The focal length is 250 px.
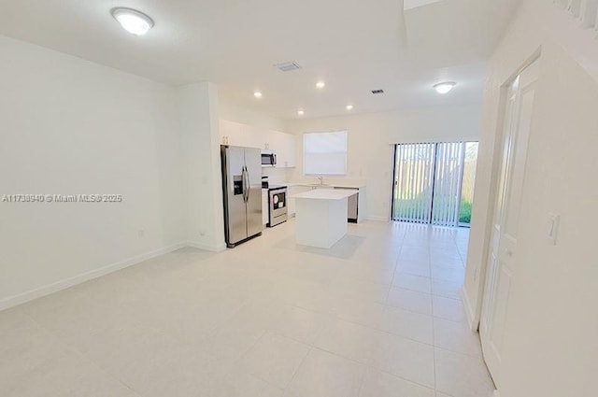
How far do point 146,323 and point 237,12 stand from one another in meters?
2.89

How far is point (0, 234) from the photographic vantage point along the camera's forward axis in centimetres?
250

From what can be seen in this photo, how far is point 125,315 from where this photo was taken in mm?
2426

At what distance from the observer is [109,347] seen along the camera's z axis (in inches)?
79.1

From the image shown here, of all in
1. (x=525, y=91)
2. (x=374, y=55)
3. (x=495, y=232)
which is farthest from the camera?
(x=374, y=55)

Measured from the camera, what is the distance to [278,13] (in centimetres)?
207

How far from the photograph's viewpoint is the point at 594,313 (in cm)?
76

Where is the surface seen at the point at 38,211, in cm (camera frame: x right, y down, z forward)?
(-291, 15, 275)

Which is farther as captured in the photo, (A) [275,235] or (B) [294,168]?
(B) [294,168]

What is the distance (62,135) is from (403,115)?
6174 millimetres

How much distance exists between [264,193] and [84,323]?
3633 mm

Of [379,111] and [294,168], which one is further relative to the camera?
[294,168]

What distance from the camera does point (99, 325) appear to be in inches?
89.7

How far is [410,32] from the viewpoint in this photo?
2.10 meters

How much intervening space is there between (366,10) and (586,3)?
5.04 feet

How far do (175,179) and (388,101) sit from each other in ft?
14.3

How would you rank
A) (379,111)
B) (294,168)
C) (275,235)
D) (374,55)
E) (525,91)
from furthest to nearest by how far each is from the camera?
(294,168), (379,111), (275,235), (374,55), (525,91)

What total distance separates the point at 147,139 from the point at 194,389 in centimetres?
342

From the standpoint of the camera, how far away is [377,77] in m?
3.63

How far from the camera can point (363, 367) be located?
1.79 metres

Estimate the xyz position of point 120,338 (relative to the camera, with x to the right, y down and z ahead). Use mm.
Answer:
(-1532, 1200, 2105)

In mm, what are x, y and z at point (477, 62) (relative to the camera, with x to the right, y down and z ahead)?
(2075, -1582, 2852)

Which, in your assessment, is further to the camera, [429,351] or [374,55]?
[374,55]
